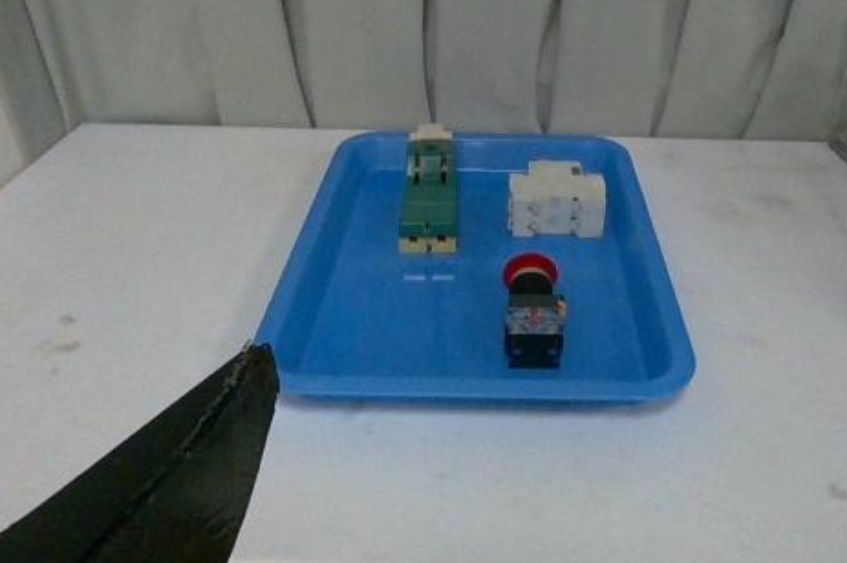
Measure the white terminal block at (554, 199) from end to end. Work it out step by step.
Actual size ≈ 7.5 cm
Edge pixels: (509, 199), (604, 199)
Apparent size = 604 - 509 = 95 px
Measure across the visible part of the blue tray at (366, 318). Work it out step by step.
Actual size ≈ 25.8 cm
Edge pixels: (287, 263), (666, 271)
Apparent size = √((666 - 287)² + (271 - 263)²) = 379 px
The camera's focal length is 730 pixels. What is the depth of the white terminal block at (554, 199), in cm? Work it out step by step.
Distance from the camera = focal length × actual size / apparent size = 730 × 7.5 / 95 = 57.6 cm
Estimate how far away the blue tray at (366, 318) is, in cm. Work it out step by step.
Distance from the camera = focal length × actual size / apparent size = 730 × 25.8 / 379 = 49.7 cm
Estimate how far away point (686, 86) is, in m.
0.711
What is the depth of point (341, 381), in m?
0.413
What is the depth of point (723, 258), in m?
0.569
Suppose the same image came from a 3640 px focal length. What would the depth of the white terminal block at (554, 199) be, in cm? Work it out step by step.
Distance from the camera = focal length × actual size / apparent size = 3640 × 7.5 / 95 = 287.4 cm
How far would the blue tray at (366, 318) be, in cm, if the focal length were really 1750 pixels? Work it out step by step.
Distance from the camera = focal length × actual size / apparent size = 1750 × 25.8 / 379 = 119.1 cm
